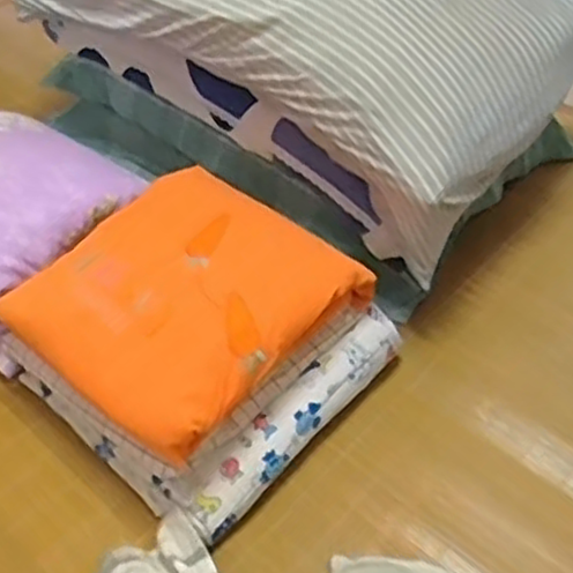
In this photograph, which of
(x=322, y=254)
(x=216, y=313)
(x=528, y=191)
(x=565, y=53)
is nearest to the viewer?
(x=216, y=313)

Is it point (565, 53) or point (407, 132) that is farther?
point (565, 53)

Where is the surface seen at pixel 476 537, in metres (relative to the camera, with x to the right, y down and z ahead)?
(0.196, 0.259, 0.874)

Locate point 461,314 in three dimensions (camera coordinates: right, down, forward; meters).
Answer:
(0.226, 0.036, 1.074)

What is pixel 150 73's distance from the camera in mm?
1143

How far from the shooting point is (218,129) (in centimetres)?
113.3

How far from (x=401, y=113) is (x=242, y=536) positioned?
499 mm

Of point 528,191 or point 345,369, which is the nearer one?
point 345,369

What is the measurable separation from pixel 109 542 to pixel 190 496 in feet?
0.355

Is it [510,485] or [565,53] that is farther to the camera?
[565,53]

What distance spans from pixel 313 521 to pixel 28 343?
1.214 ft

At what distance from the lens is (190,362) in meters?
0.834

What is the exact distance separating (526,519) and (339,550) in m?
0.198

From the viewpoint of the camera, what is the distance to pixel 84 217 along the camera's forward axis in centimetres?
101.4

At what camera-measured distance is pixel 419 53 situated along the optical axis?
944 mm

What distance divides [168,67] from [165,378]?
1.616 feet

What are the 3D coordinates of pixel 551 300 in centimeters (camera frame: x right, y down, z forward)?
(34.6, 1.8, 108.8)

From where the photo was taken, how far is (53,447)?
37.74 inches

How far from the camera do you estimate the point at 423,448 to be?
94.4cm

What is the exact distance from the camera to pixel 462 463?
93.1 centimetres

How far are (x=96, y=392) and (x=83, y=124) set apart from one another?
0.640 meters

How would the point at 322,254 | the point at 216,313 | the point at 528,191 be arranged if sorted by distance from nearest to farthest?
the point at 216,313, the point at 322,254, the point at 528,191

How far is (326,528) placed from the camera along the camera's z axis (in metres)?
0.894
